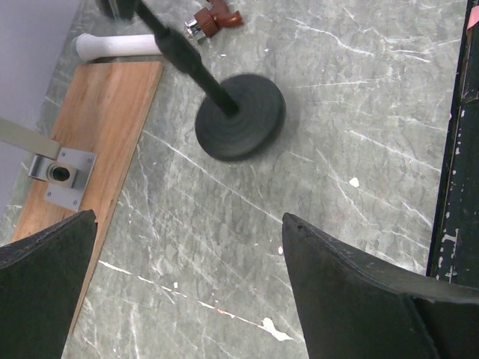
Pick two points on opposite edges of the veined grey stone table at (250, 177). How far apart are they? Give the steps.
Real size ≈ 38.8 cm
Edge pixels: (132, 159), (435, 205)
Apparent size = sqrt((435 - 132)^2 + (205 - 159)^2) = 306 px
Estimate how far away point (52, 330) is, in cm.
10.8
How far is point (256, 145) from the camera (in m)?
0.349
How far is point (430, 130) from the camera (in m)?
0.314
